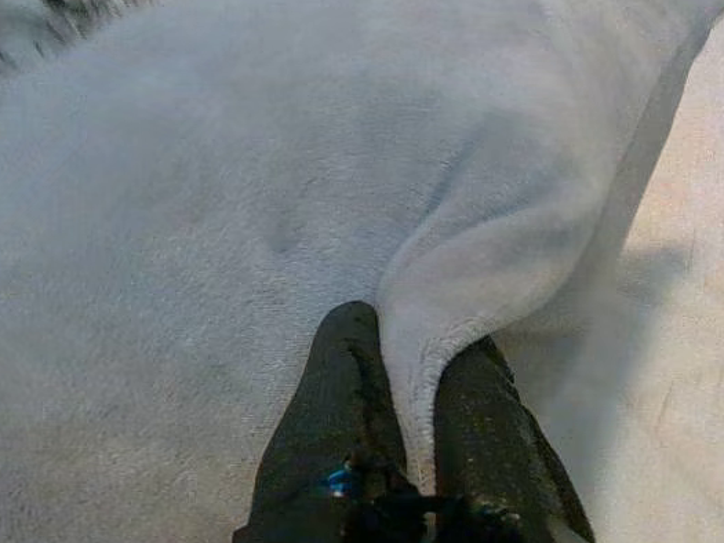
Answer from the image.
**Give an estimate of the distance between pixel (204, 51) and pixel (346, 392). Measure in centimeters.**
10.4

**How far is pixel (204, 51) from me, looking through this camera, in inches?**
5.4

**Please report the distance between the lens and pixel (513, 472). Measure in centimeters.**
6.0

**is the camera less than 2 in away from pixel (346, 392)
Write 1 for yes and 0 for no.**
0

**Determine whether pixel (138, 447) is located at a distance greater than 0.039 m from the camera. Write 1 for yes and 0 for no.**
1

